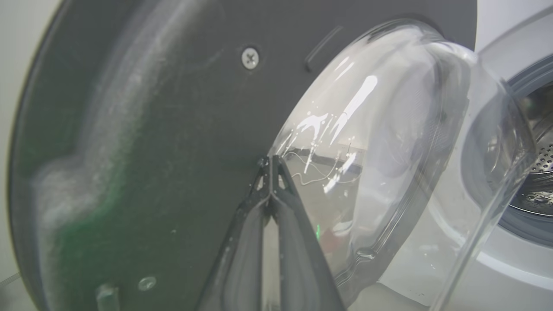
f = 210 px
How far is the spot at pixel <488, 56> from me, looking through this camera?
11.9 in.
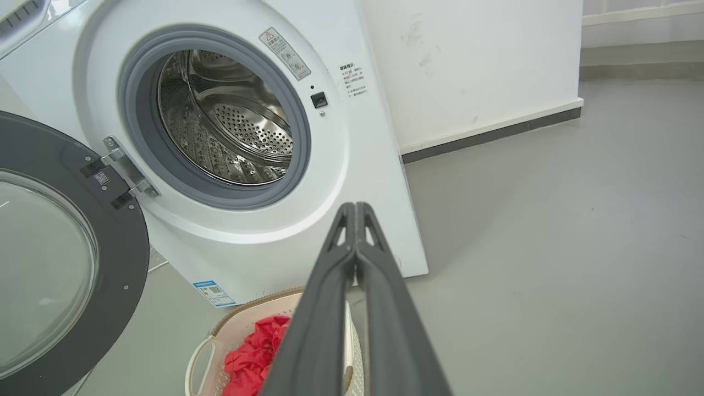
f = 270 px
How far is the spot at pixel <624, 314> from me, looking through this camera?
18.7 in.
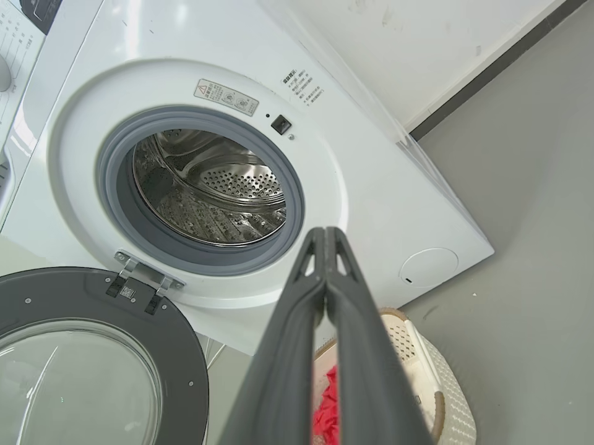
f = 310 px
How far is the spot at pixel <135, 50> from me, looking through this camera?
15.1 in.
